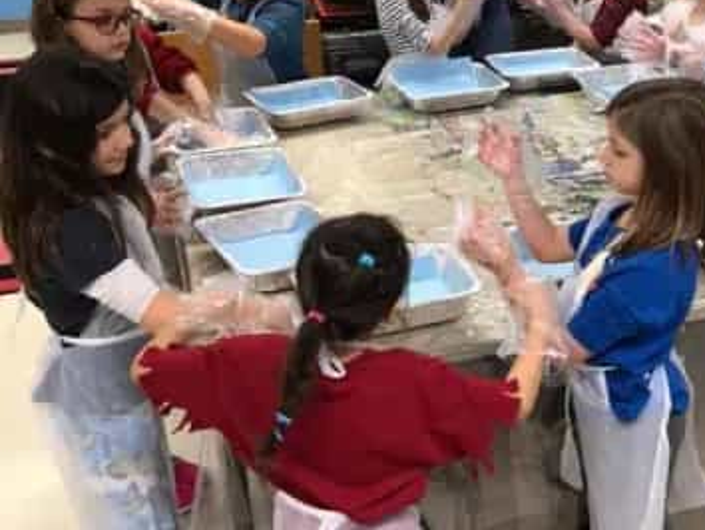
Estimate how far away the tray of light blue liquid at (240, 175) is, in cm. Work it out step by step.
Opposite edges: (183, 186), (293, 167)
True span ≈ 20.9 cm
Span in the image = √((293 - 183)² + (186 - 167)²) = 112 px
Focal length ≈ 960 px
Distance = focal length · true span / span in the image = 960 · 20.9 / 112 = 179.1 cm
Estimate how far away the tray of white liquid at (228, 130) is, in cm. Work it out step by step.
Opposite edges: (165, 130), (271, 126)
True span ≈ 21.4 cm
Span in the image = √((271 - 165)² + (130 - 126)²) = 106 px
Distance = focal length · true span / span in the image = 960 · 21.4 / 106 = 193.8 cm
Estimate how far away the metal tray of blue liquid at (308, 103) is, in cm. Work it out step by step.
Opposite edges: (260, 111), (372, 92)
True span ≈ 24.9 cm
Span in the image = √((372 - 260)² + (111 - 92)²) = 114 px
Distance = focal length · true span / span in the image = 960 · 24.9 / 114 = 209.7 cm
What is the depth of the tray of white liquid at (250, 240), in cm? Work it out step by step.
Opposite edges: (194, 222), (318, 222)
True span ≈ 20.2 cm
Span in the image = 318 - 194 = 124 px
Distance = focal length · true span / span in the image = 960 · 20.2 / 124 = 156.4 cm
